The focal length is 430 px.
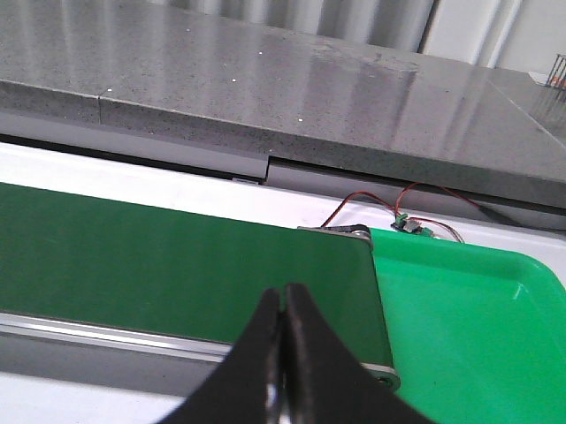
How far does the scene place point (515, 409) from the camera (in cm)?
38.0

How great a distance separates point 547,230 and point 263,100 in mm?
463

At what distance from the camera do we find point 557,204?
1.994ft

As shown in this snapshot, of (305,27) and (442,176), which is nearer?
(442,176)

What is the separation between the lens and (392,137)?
62.0 cm

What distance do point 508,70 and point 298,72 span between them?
2.114ft

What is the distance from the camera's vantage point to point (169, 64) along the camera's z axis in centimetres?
72.1

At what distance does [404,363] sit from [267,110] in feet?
1.25

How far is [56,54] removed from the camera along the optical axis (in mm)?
670

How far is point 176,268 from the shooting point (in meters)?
0.37

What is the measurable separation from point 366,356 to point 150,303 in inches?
6.57

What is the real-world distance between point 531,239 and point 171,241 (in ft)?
1.67

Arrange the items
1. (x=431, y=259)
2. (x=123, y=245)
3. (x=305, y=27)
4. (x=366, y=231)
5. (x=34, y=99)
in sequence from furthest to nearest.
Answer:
(x=305, y=27)
(x=34, y=99)
(x=431, y=259)
(x=366, y=231)
(x=123, y=245)

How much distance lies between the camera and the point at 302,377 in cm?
7.3

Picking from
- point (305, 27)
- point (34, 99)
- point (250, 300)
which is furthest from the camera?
point (305, 27)

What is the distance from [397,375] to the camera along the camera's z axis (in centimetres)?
31.7

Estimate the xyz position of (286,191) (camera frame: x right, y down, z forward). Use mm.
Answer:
(9, -15, 631)

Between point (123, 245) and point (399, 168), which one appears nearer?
point (123, 245)

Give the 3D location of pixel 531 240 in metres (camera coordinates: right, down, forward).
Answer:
(0.353, 0.055, 0.618)

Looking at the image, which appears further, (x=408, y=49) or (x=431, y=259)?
(x=408, y=49)

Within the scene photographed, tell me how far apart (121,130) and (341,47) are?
62.8 cm

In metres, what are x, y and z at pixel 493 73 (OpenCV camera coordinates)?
(0.515, -0.309, 1.059)

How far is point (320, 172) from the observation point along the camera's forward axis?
62.3 cm
